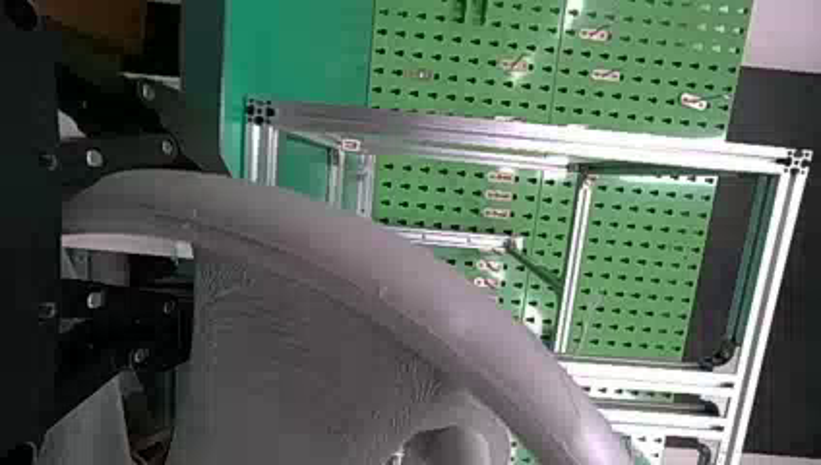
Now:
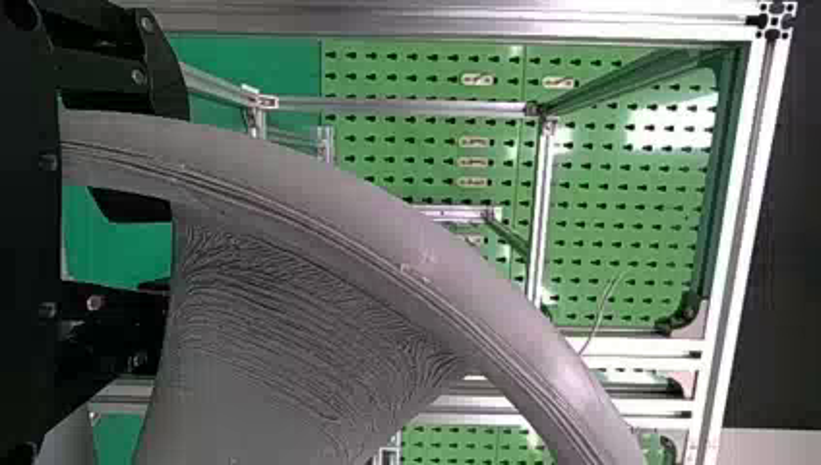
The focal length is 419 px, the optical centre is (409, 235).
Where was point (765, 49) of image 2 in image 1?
[790, 181]
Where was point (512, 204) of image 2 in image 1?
[531, 235]
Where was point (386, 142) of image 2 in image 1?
[421, 172]
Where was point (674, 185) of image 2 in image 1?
[676, 227]
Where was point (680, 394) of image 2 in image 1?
[715, 413]
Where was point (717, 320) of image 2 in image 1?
[746, 361]
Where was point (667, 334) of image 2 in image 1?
[709, 369]
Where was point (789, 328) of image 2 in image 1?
[769, 361]
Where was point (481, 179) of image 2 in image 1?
[504, 211]
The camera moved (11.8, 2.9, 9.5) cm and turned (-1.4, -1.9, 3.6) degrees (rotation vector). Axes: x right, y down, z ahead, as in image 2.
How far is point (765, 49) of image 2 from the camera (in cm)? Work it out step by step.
Same point in image 1: (790, 181)
Lens distortion: small
Corrected for the turn = (790, 181) rotated by (1.4, 1.9, -3.6) degrees = (813, 144)
Shift in y = 144 - 49 = 95 px
Pixels from centre = 144 - 235 = -91 px
Depth = (focal length * move down - pixels from centre * move ahead) / shift = (419 * 2.9 - (-91) * 9.5) / 95 = (1215.1 - (-864.5)) / 95 = 2079.6 / 95 = 21.9 cm
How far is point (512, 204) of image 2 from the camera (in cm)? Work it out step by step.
Same point in image 1: (531, 235)
Lens distortion: small
Corrected for the turn = (531, 235) rotated by (1.4, 1.9, -3.6) degrees = (546, 217)
Shift in x = 546 - 512 = 34 px
Pixels from centre = 546 - 409 = 137 px
Depth = (focal length * move right - pixels from centre * move ahead) / shift = (419 * 11.8 - 137 * 9.5) / 34 = (4944.2 - 1301.5) / 34 = 3642.7 / 34 = 107.1 cm
